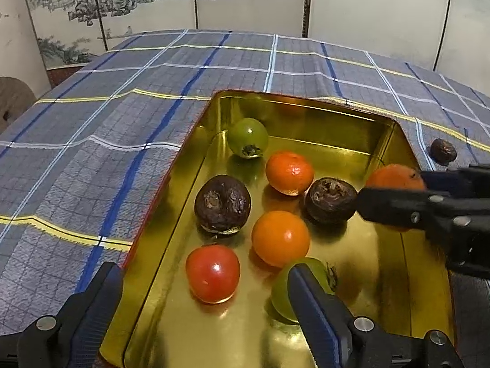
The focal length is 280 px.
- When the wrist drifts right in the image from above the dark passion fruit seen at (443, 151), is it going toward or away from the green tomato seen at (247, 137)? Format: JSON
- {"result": "away from"}
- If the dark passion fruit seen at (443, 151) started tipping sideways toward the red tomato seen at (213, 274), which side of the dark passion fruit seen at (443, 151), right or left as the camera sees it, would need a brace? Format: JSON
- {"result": "left"}
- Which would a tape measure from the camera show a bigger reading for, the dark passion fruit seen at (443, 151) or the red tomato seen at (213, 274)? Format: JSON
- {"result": "the dark passion fruit"}
